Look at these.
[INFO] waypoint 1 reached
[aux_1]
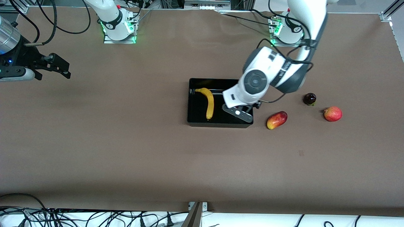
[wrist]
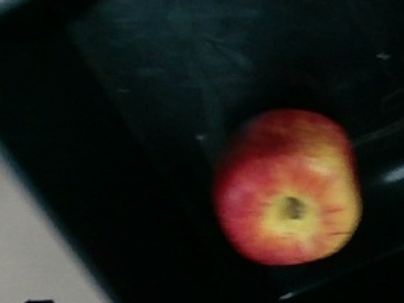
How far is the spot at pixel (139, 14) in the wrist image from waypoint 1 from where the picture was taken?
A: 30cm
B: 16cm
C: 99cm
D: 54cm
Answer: A: 30cm
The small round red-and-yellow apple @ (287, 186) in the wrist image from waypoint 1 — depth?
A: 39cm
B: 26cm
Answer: B: 26cm
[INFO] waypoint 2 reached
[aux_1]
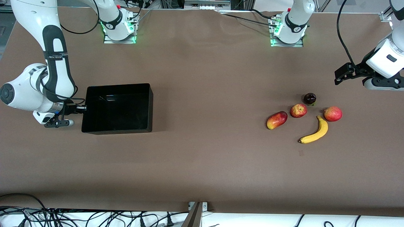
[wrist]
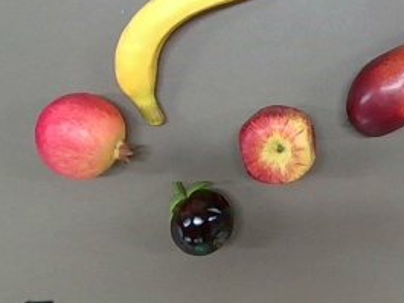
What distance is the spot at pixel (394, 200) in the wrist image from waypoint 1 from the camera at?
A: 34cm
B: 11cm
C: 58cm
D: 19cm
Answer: A: 34cm
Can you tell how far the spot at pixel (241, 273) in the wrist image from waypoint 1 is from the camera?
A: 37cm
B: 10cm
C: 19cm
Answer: A: 37cm
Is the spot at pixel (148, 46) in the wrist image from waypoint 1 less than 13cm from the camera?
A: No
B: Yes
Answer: A: No
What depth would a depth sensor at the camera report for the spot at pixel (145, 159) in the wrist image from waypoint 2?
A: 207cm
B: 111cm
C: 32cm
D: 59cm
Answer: D: 59cm
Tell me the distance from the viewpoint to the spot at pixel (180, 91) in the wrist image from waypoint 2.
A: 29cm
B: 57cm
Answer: B: 57cm
